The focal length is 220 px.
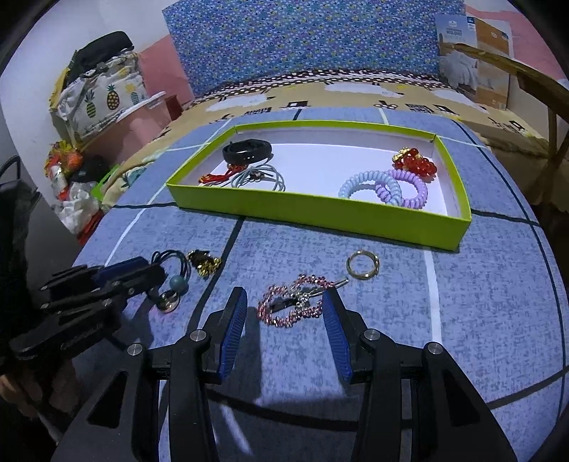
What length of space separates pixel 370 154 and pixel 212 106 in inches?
38.51

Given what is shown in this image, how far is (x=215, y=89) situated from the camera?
3.869ft

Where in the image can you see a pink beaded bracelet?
[292, 302]

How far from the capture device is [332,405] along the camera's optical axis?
88mm

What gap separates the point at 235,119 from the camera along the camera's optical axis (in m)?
0.410

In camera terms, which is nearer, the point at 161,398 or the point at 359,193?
the point at 161,398

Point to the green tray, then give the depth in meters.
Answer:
(320, 217), 0.158 meters

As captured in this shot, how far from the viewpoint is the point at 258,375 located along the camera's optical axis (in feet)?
0.346

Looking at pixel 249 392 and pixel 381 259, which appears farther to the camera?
pixel 381 259

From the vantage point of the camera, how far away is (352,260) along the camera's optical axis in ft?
0.476

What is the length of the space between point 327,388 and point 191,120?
98.7 cm

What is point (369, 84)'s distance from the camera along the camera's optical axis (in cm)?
78.8

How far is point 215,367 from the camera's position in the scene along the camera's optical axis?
0.209 feet

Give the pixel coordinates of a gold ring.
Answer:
[363, 263]

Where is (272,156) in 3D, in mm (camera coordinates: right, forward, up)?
(-13, 259, 102)

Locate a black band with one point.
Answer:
(247, 151)

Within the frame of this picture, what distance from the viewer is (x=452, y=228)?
0.379 ft

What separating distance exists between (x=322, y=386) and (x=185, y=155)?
38.2 centimetres

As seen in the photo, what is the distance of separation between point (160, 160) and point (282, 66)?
3.811 feet

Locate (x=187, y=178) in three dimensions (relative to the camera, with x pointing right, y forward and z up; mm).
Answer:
(-111, 233, 70)

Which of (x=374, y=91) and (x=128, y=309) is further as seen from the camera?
(x=374, y=91)
